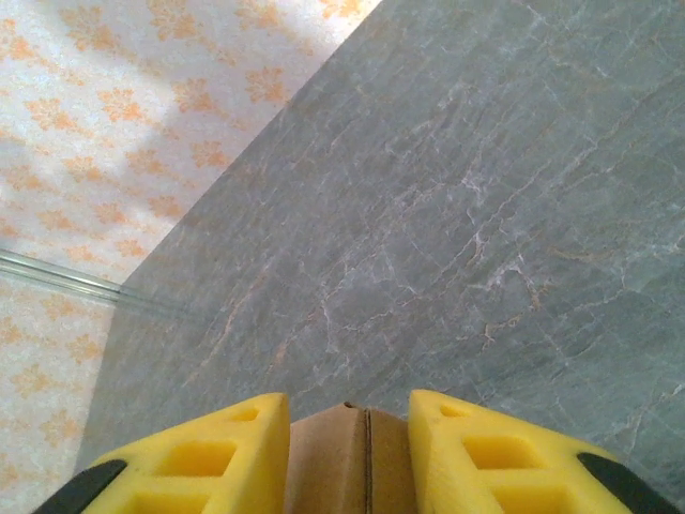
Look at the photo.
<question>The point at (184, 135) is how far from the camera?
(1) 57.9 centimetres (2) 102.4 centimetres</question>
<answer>(1)</answer>
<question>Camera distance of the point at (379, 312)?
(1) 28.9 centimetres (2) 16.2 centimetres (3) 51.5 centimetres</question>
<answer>(1)</answer>
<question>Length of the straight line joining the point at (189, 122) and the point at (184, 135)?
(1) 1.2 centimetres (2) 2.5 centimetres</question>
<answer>(2)</answer>
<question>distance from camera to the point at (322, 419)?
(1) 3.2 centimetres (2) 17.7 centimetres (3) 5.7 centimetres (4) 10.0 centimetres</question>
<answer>(4)</answer>
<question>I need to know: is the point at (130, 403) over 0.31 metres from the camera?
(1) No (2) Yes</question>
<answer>(2)</answer>
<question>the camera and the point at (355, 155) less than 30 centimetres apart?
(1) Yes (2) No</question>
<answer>(2)</answer>
